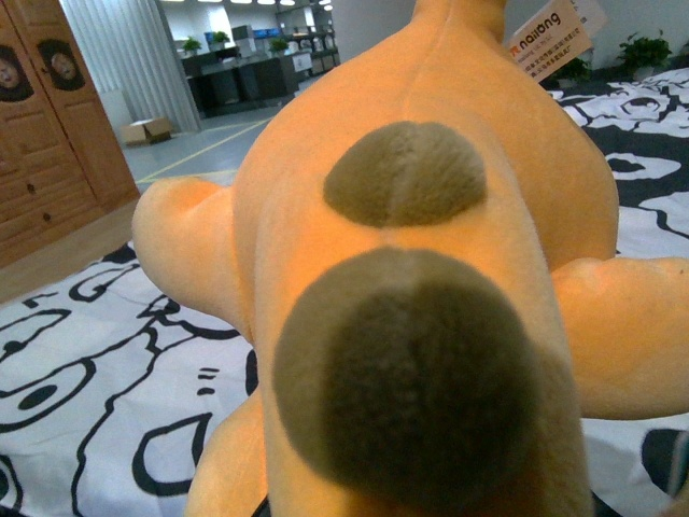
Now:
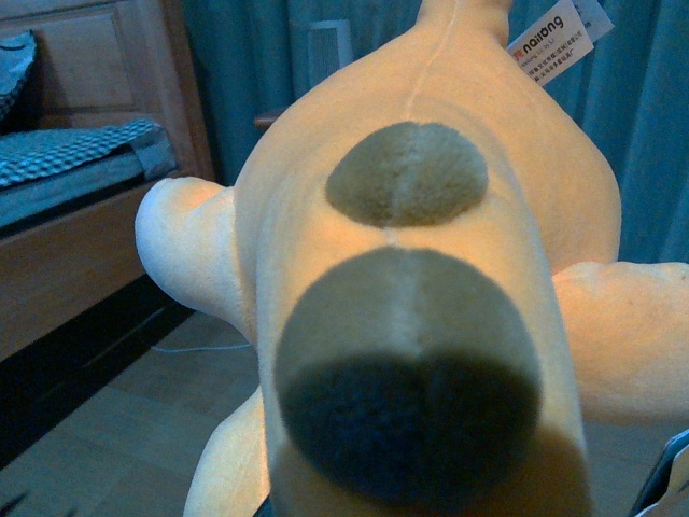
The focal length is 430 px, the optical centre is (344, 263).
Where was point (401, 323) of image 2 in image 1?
moved
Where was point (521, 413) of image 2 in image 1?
on the gripper
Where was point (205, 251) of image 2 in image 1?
moved
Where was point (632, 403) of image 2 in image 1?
moved
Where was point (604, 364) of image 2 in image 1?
moved
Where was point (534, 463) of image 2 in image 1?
on the gripper
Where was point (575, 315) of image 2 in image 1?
moved
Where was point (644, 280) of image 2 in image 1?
moved
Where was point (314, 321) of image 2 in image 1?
moved
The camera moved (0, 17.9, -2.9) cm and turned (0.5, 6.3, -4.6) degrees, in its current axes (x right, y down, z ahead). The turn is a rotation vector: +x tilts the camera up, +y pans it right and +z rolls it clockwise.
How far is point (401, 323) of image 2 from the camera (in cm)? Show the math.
Match in image 1: it moved, so can't triangulate
Depth ≈ 6.8 cm
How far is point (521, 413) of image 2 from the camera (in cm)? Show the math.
Match in image 1: it moves with the camera, so can't triangulate
Depth ≈ 6.9 cm
